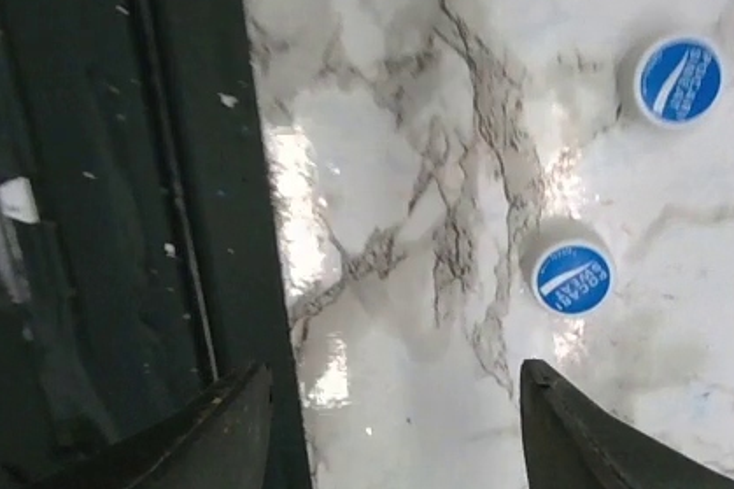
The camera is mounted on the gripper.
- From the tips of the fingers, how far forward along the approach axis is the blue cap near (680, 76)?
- The blue cap near (680, 76): 10.1 cm.
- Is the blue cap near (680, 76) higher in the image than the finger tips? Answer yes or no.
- Yes.
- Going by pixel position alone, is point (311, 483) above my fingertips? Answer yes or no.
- No.
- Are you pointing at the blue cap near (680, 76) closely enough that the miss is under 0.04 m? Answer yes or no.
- No.
